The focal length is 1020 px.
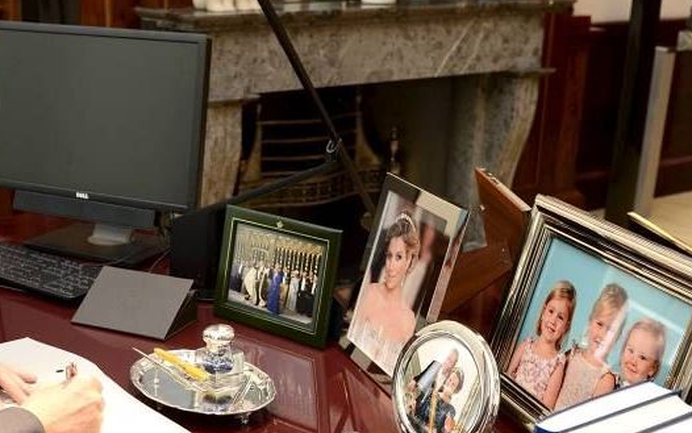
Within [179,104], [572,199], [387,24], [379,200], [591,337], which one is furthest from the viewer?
[572,199]

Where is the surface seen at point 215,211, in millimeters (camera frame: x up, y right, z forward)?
(9, -210, 1632)

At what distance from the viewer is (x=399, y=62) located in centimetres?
383

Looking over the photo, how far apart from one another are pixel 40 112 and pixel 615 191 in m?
3.28

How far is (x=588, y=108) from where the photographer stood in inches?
195

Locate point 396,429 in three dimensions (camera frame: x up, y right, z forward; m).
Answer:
(-0.26, 0.06, 1.24)

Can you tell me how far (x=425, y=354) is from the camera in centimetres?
120

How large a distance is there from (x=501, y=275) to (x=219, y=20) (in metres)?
1.96

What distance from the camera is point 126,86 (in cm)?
178

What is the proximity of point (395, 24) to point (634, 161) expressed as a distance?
1434mm

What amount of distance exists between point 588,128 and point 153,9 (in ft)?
7.93

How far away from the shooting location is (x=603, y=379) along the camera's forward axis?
1.13 meters

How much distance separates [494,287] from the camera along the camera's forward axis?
1.71m

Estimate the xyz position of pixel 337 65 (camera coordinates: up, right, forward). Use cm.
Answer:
(53, -3, 363)

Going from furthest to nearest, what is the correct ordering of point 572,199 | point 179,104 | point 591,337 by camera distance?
point 572,199 → point 179,104 → point 591,337

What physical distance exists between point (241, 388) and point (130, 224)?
2.08 ft

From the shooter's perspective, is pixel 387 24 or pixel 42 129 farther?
pixel 387 24

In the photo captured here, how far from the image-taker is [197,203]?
5.70ft

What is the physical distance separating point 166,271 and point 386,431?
660 mm

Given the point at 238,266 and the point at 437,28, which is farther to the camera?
the point at 437,28

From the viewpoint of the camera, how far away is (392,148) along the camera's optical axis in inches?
177

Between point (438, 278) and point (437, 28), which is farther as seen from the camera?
point (437, 28)

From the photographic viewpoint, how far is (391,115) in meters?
4.51
